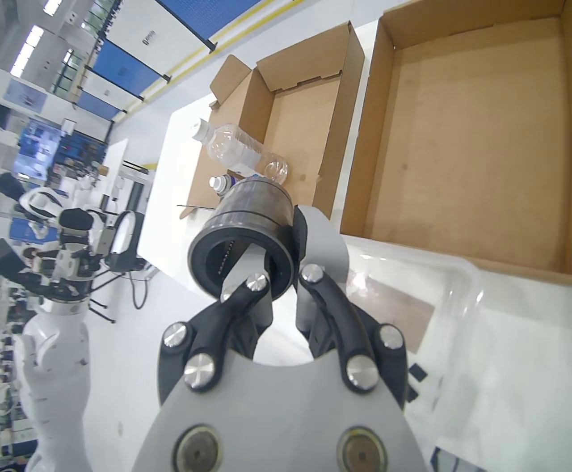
1. What distance is pixel [229, 234] from the camera at?
[a] 0.02 m
[b] 0.10 m
[c] 0.06 m
[d] 0.03 m
b
2. At what distance from the camera does pixel [180, 185] appear?
[a] 0.41 m
[b] 1.16 m
[c] 0.69 m
c
3. Report the depth value at pixel [140, 333].
[a] 1.19 m
[b] 2.38 m
b
